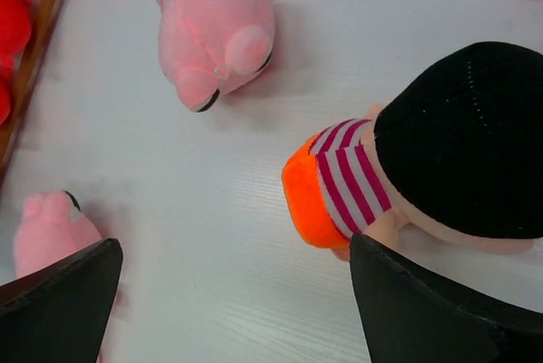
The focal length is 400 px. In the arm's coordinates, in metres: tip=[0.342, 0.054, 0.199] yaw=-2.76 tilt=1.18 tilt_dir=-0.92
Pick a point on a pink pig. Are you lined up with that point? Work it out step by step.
Pink pig: pixel (218, 19)
Where the gripper would land if lowered straight down: (373, 263)
Offset right in the picture ≈ -0.076 m
Offset up in the picture ≈ 0.183 m
Picture right, in the arm's axes = (cos(yaw), sin(yaw)) = (cos(-2.76), sin(-2.76)) = (-0.928, -0.372)
Picture up, in the arm's axes = (-sin(yaw), cos(yaw)) = (0.372, -0.928)
Move = offset right × picture right + offset up × picture up = -0.076 × (-0.928, -0.372) + 0.183 × (0.372, -0.928) = (0.139, -0.142) m
Goal = tip + move = (0.342, 0.054) + (0.139, -0.142) = (0.481, -0.088) m
Distance to move = √(0.139² + (-0.142)²) = 0.199 m
Lined up (within 0.02 m)? 0.199 ≥ 0.02, so no
